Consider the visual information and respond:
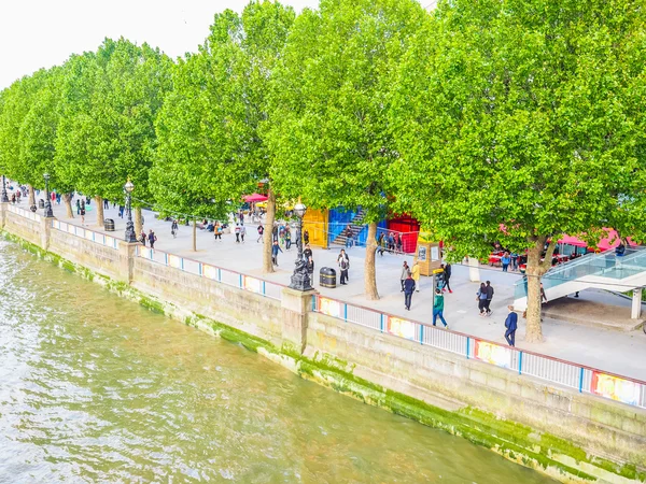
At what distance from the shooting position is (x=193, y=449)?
616 inches

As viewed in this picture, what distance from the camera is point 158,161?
32531 millimetres

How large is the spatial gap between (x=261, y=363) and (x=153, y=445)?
5.97m

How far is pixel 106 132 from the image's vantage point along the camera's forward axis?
123ft

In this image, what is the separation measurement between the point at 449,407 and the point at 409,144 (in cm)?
777

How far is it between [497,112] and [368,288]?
30.3 feet

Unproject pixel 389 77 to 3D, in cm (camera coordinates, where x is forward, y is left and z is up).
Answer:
(2069, -226, 561)

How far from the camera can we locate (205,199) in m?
32.2

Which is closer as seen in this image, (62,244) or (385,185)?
(385,185)

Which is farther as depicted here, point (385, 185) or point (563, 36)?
point (385, 185)

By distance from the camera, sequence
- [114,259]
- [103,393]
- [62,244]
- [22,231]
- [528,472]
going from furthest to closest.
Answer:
[22,231]
[62,244]
[114,259]
[103,393]
[528,472]

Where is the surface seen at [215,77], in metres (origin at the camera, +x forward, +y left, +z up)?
(27.09, 4.79, 7.34)

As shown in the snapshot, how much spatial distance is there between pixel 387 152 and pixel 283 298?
641cm

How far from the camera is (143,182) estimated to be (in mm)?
37562

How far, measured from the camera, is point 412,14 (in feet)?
72.8

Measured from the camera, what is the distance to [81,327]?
25484 mm

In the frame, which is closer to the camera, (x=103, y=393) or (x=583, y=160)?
(x=583, y=160)

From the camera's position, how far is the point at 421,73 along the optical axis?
18.6 m

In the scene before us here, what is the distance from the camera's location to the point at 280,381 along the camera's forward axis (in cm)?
1964

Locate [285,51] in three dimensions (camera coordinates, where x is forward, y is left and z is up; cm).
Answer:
(2530, 155, 798)

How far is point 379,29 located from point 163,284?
14.9m

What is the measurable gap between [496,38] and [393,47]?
539 centimetres

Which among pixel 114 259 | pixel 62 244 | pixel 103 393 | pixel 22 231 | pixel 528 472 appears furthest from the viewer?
pixel 22 231
